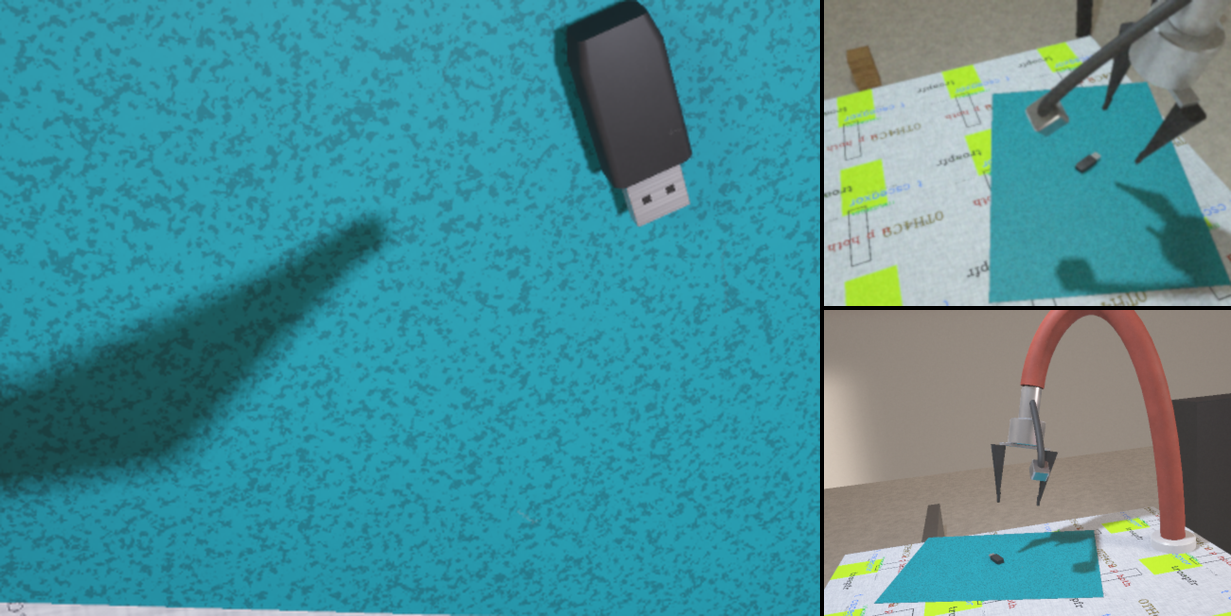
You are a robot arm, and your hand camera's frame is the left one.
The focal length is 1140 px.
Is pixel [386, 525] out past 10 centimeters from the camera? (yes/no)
yes

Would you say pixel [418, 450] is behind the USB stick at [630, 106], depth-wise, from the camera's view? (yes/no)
yes

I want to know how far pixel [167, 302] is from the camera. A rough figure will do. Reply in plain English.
Maybe 23 centimeters.

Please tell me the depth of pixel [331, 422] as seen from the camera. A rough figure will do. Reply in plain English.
Roughly 25 centimeters from the viewpoint.

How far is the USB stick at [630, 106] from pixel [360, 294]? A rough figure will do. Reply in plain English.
Looks like 7 centimeters.

